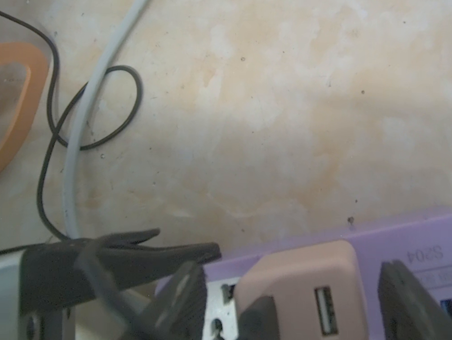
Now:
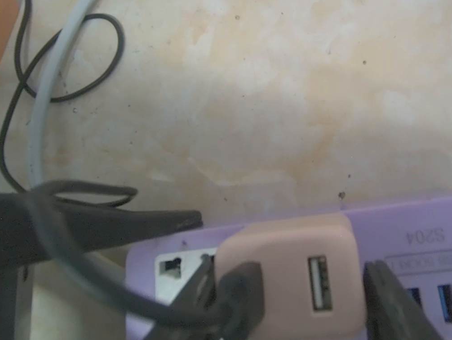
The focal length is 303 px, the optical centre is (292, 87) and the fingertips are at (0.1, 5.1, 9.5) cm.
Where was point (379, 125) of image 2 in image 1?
[381, 151]
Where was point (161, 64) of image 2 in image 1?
[176, 107]
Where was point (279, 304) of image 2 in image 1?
[294, 332]
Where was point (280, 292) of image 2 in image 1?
[295, 321]
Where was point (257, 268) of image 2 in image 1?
[271, 301]
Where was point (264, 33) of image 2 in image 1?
[268, 72]
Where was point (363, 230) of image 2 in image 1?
[367, 253]
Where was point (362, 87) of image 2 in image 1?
[362, 115]
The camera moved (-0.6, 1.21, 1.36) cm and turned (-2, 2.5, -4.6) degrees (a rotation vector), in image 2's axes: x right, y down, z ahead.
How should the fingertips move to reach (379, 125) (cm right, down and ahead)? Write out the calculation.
Match in image 1: (381, 151)
Lens distortion: small, but non-square pixels can throw off triangulation
Depth by eye ≈ 16.0 cm
Right of the camera = (x - centre x) * depth / focal length = (379 - 292) * 16.0 / 303 = 4.6 cm
Down from the camera = (y - centre y) * depth / focal length = (125 - 87) * 16.0 / 303 = 2.0 cm
From the fingertips = (right, down, depth) - fingertips = (4.6, 2.0, 16.0) - (0.1, 5.1, 9.5) = (4.5, -3.1, 6.5) cm
Between the fingers? no
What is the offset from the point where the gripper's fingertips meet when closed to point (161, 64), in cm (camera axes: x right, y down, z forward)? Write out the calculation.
Match in image 1: (176, 107)
Lens distortion: small, but non-square pixels can throw off triangulation
Depth by eye ≈ 18.0 cm
Right of the camera = (x - centre x) * depth / focal length = (161 - 292) * 18.0 / 303 = -7.8 cm
Down from the camera = (y - centre y) * depth / focal length = (64 - 87) * 18.0 / 303 = -1.4 cm
From the fingertips = (right, down, depth) - fingertips = (-7.8, -1.4, 18.0) - (0.1, 5.1, 9.5) = (-7.9, -6.5, 8.5) cm
Between the fingers? no
